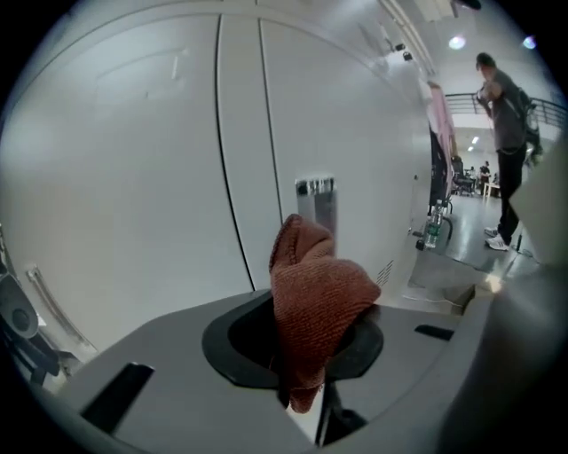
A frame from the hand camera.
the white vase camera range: Not found.
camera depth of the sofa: No sofa in view.
